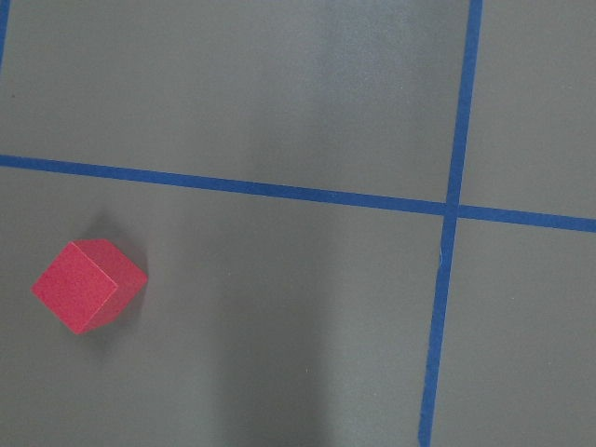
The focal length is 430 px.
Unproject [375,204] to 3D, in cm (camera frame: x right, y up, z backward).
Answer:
(6.2, 1.4, -34.5)

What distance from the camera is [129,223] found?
1.195 ft

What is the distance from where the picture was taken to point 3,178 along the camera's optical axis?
375 mm

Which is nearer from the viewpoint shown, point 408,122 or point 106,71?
point 408,122

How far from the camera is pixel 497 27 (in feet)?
1.106

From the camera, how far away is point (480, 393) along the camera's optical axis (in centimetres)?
33.6

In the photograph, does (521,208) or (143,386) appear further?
(143,386)

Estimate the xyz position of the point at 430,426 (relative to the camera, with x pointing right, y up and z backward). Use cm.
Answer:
(10.5, -16.2, -34.0)

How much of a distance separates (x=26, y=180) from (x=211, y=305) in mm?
197

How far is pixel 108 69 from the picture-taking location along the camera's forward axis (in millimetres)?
367

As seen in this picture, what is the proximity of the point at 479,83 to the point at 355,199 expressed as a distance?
0.437 feet

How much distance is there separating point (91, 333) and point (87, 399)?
5.7 centimetres

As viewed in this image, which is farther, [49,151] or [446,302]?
[49,151]

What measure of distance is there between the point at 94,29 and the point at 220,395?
0.329 metres

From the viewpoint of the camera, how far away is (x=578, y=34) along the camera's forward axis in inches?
13.04

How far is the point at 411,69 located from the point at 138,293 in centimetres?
29.1

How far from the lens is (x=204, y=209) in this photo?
0.358 m

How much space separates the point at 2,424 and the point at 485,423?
1.338 ft

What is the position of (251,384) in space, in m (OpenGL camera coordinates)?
(-0.038, -0.133, -0.353)

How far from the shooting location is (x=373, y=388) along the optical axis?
34.4 cm

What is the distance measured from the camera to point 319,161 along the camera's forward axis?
350 millimetres
